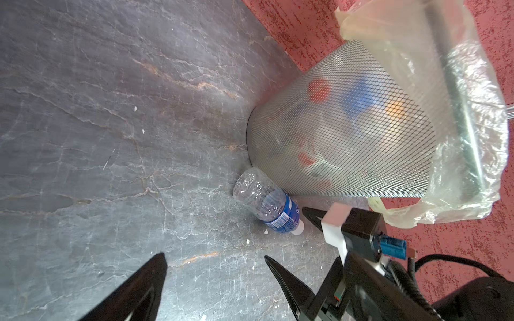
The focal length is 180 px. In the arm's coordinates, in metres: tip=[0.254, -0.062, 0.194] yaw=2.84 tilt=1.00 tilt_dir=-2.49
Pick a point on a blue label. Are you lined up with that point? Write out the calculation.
Blue label: pixel (286, 216)
Spot straight below the gripper: (153, 237)
Error right in the image ≈ 0.188 m
Error up in the image ≈ 0.023 m
Image right, in the arm's axes = (cos(yaw), sin(yaw)) = (cos(2.84), sin(2.84)) = (-0.955, 0.297)
Image up, in the arm's axes = (-sin(yaw), cos(yaw)) = (-0.297, -0.955)
Move = error right × image right + error up × image up = 0.188 × (-0.955, 0.297) + 0.023 × (-0.297, -0.955) = (-0.186, 0.034) m
Target = tip + move = (0.254, -0.062) + (-0.186, 0.034) = (0.068, -0.028) m
Distance to move = √((-0.186)² + 0.034²) = 0.189 m
Lined up (within 0.02 m)? 0.189 ≥ 0.02, so no
